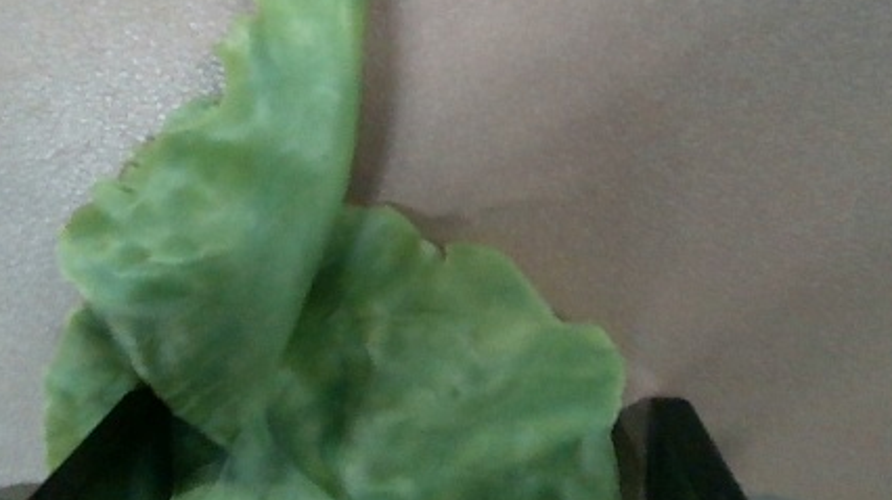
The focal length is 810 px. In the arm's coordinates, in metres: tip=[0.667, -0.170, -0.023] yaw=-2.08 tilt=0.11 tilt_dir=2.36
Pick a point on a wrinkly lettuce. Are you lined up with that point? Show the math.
Wrinkly lettuce: pixel (392, 442)
Going straight down, the gripper lands at: (410, 439)
Offset right in the image: about 0.000 m
Offset up in the image: about 0.016 m
Image right, in the arm's axes = (cos(yaw), sin(yaw)) = (cos(-2.08), sin(-2.08)) = (-0.487, -0.873)
Image up, in the arm's axes = (-sin(yaw), cos(yaw)) = (0.873, -0.487)
Move = offset right * image right + offset up * image up = 0.000 * (-0.487, -0.873) + 0.016 * (0.873, -0.487) = (0.014, -0.008) m
Goal = tip + move = (0.667, -0.170) + (0.014, -0.008) = (0.681, -0.178) m
Length of the move = sqrt(0.014^2 + (-0.008)^2) = 0.016 m
Lined up (within 0.02 m)? 0.016 < 0.02, so yes
